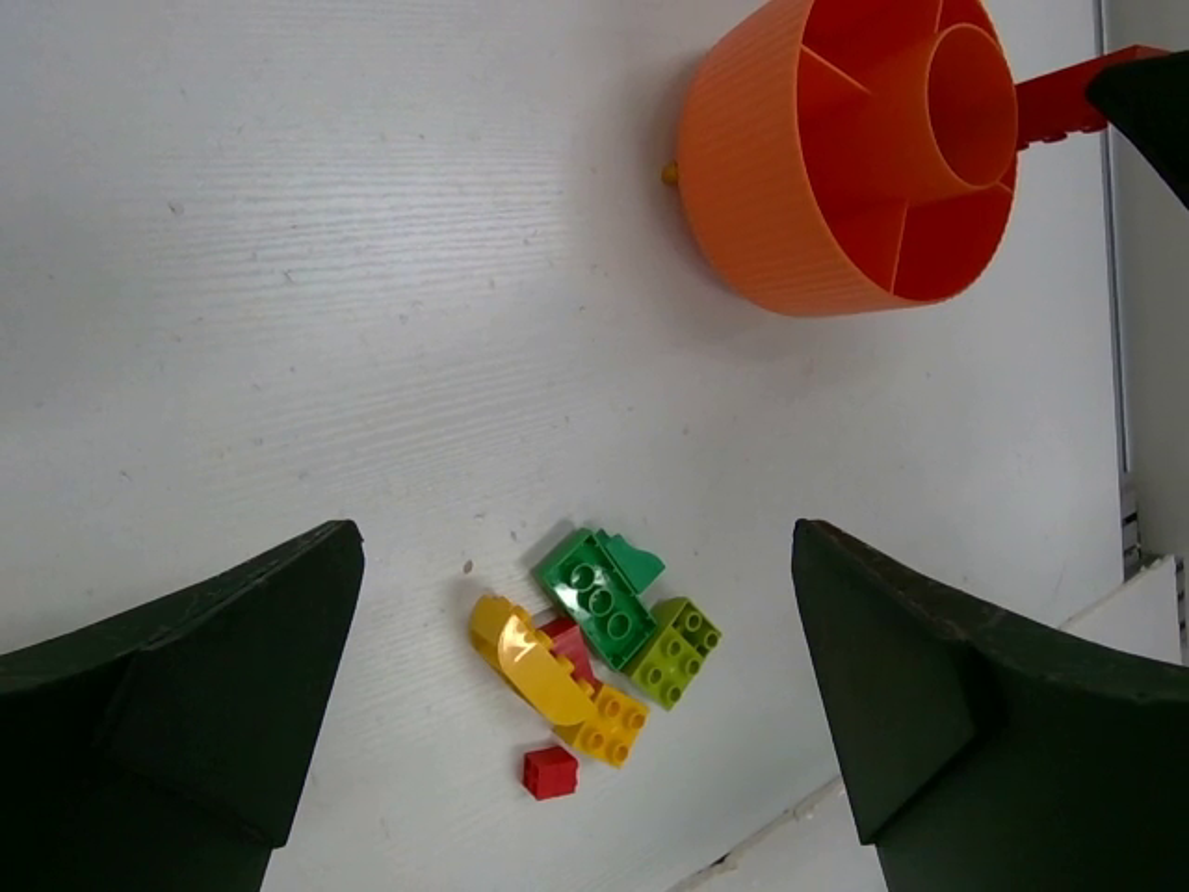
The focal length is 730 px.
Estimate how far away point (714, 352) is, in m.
0.372
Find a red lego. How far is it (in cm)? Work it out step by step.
Location: (550, 770)
Opposite edges: (524, 773), (576, 773)
Apparent size = 576 - 524 = 52 px
Physical size: about 2.3 cm
Depth = focal length * physical size / apparent size = 730 * 2.3 / 52 = 32.3 cm
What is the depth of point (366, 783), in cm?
29.5
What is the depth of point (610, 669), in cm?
35.1
